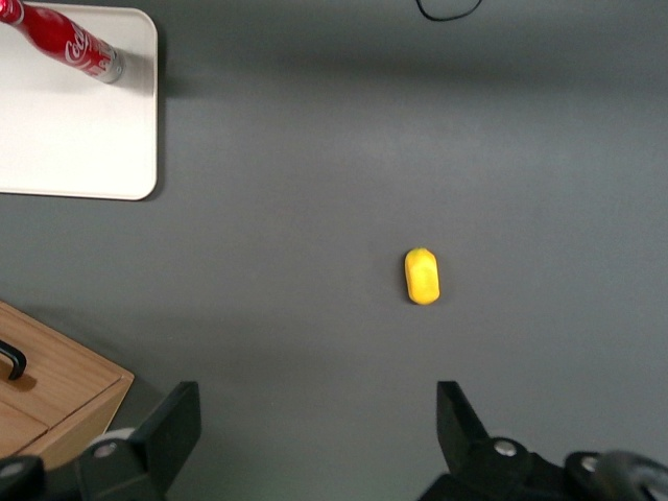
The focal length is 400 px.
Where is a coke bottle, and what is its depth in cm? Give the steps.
Pixel: (52, 31)
Edges: (48, 56), (71, 21)
Apparent size = √((71 − 48)² + (56 − 21)²) = 42 px
Actual size ≈ 5.0 cm
Depth = focal length × actual size / apparent size = 400 × 5.0 / 42 = 47.6 cm
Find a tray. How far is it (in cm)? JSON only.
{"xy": [77, 135], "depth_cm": 58.7}
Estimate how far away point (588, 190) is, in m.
0.589
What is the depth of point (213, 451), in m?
0.646
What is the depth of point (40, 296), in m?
0.617
